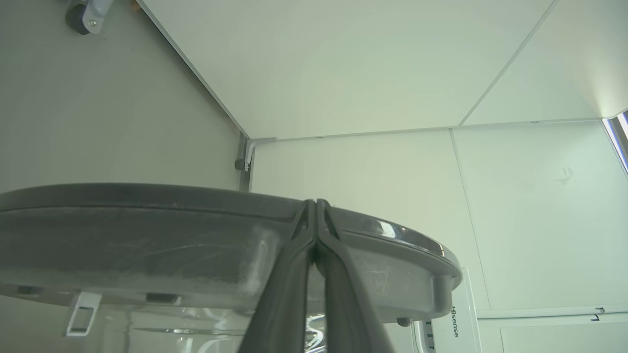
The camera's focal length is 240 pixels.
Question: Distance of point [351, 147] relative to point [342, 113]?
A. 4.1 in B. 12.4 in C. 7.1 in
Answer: C.

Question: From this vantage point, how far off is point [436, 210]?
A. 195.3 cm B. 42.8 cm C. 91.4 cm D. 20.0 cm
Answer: C.

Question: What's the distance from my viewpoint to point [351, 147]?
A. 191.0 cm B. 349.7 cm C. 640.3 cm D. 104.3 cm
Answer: D.

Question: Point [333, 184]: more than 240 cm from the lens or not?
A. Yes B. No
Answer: B.

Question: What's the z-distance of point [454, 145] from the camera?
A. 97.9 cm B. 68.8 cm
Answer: A.

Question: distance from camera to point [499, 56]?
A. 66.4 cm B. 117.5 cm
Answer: A.

